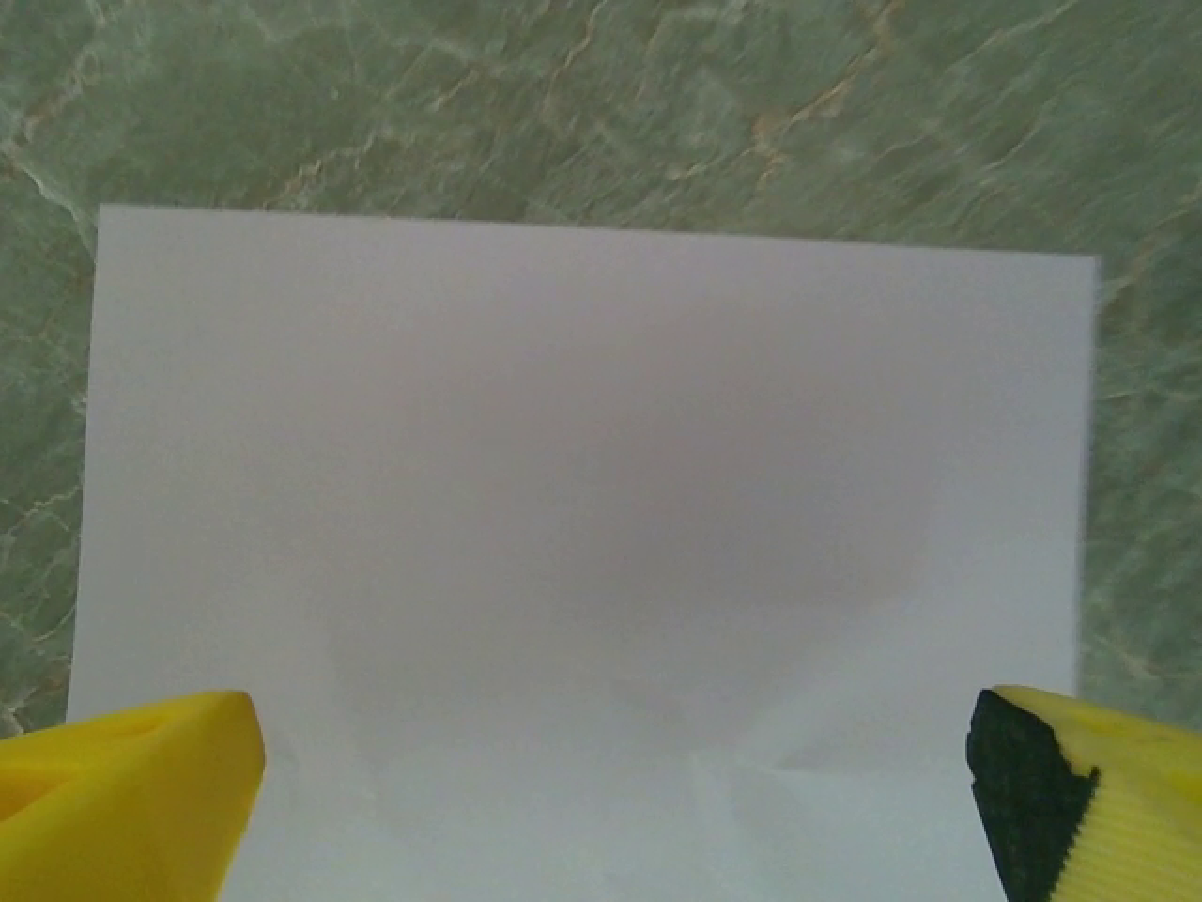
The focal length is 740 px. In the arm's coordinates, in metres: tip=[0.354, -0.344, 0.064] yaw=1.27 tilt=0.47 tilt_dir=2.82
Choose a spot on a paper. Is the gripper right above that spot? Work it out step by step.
Paper: pixel (615, 559)
Going straight down, the gripper lands at: (601, 637)
Error right in the image ≈ 0.003 m
Error up in the image ≈ 0.015 m
Image right, in the arm's axes = (cos(yaw), sin(yaw)) = (cos(1.27), sin(1.27)) = (0.296, 0.955)
Image up, in the arm's axes = (-sin(yaw), cos(yaw)) = (-0.955, 0.296)
Move = error right × image right + error up × image up = 0.003 × (0.296, 0.955) + 0.015 × (-0.955, 0.296) = (-0.013, 0.007) m
Target = tip + move = (0.354, -0.344) + (-0.013, 0.007) = (0.341, -0.337) m
Length of the move = √((-0.013)² + 0.007²) = 0.015 m
Lined up (within 0.02 m)? 0.015 < 0.02, so yes
